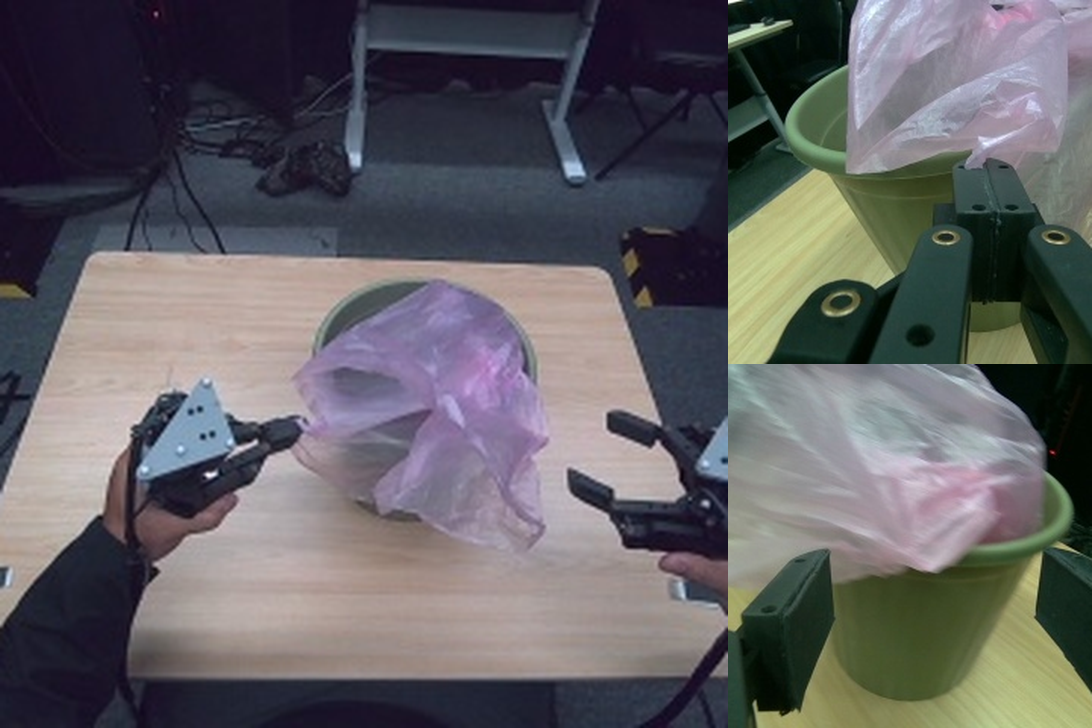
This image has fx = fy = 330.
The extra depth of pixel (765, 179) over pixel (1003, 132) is 1887 mm.
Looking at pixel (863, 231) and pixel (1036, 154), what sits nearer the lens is pixel (1036, 154).
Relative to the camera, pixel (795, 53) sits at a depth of 2114 mm.
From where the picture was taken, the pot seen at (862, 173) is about 139 mm away.
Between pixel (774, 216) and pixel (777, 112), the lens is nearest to pixel (774, 216).
